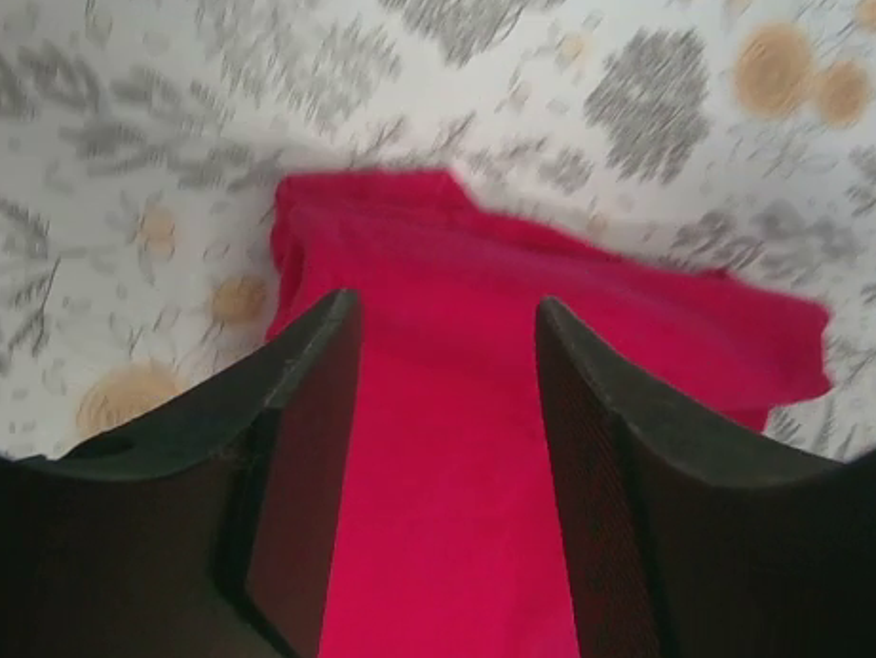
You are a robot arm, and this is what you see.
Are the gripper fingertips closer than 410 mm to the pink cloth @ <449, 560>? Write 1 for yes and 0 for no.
1
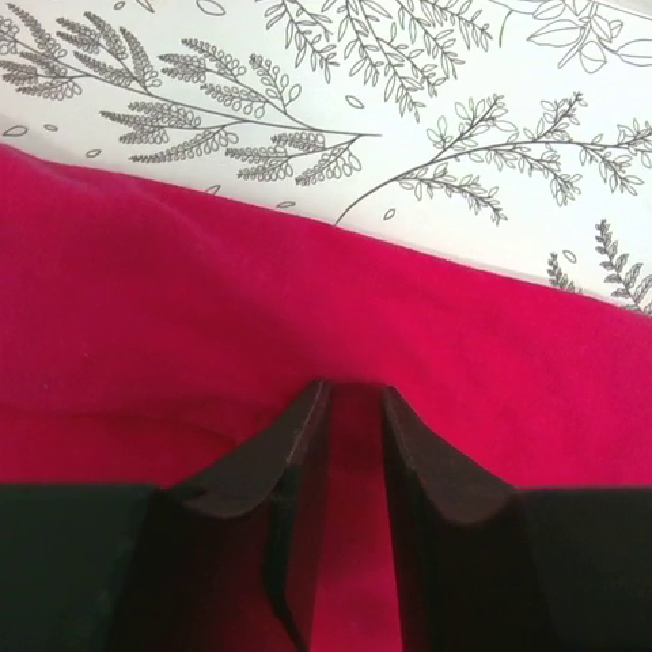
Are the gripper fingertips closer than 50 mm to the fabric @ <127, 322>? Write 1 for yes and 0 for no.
0
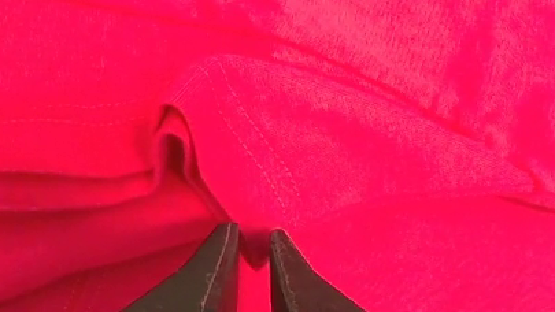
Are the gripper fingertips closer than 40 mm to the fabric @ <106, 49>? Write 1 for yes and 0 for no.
0
